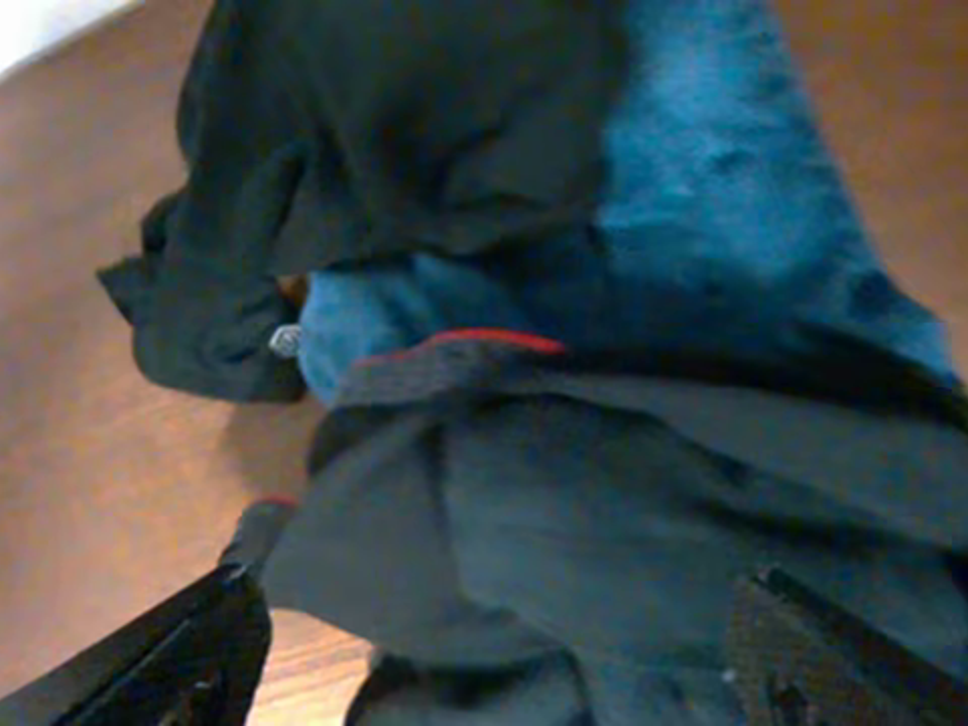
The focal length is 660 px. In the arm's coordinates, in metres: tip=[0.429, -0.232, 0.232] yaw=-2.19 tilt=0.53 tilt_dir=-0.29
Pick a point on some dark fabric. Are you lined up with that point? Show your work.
Dark fabric: at (547, 507)
Going straight down, the gripper lands at: (559, 500)
Error right in the picture ≈ -0.004 m
Error up in the picture ≈ -0.002 m
Picture right, in the arm's axes = (cos(yaw), sin(yaw)) = (cos(-2.19), sin(-2.19)) = (-0.580, -0.814)
Picture up, in the arm's axes = (-sin(yaw), cos(yaw)) = (0.814, -0.580)
Move = error right × picture right + error up × picture up = -0.004 × (-0.580, -0.814) + (-0.002) × (0.814, -0.580) = (0.001, 0.004) m
Target = tip + move = (0.429, -0.232) + (0.001, 0.004) = (0.430, -0.228) m
Length of the move = √(0.001² + 0.004²) = 0.004 m
Lined up (within 0.02 m)? 0.004 < 0.02, so yes
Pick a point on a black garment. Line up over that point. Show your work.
Black garment: at (390, 122)
Going straight down, the gripper lands at: (559, 500)
Error right in the picture ≈ -0.066 m
Error up in the picture ≈ 0.134 m
Picture right, in the arm's axes = (cos(yaw), sin(yaw)) = (cos(-2.19), sin(-2.19)) = (-0.580, -0.814)
Picture up, in the arm's axes = (-sin(yaw), cos(yaw)) = (0.814, -0.580)
Move = error right × picture right + error up × picture up = -0.066 × (-0.580, -0.814) + 0.134 × (0.814, -0.580) = (0.147, -0.024) m
Target = tip + move = (0.429, -0.232) + (0.147, -0.024) = (0.576, -0.256) m
Length of the move = √(0.147² + (-0.024)²) = 0.149 m
Lined up before the move (within 0.02 m)? 0.149 ≥ 0.02, so no
